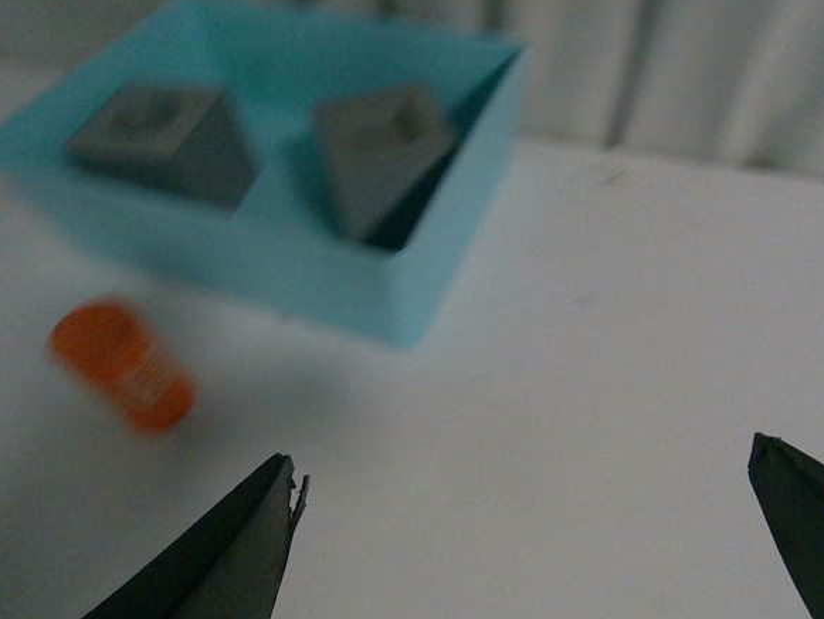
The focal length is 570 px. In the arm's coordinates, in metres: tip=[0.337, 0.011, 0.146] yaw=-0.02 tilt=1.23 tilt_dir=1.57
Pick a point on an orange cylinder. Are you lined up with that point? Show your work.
Orange cylinder: at (101, 340)
Spot straight below the gripper: below the image
Gap right in the image ≈ -0.210 m
Gap up in the image ≈ 0.149 m
Image right, in the arm's axes = (cos(yaw), sin(yaw)) = (cos(-0.02), sin(-0.02)) = (1.000, -0.020)
Image up, in the arm's axes = (-sin(yaw), cos(yaw)) = (0.020, 1.000)
Move = gap right · image right + gap up · image up = -0.210 · (1.000, -0.020) + 0.149 · (0.020, 1.000) = (-0.207, 0.153) m
Goal = tip + move = (0.337, 0.011) + (-0.207, 0.153) = (0.130, 0.164) m
Distance to move = √((-0.207)² + 0.153²) = 0.257 m
Lined up (within 0.02 m)? 0.257 ≥ 0.02, so no
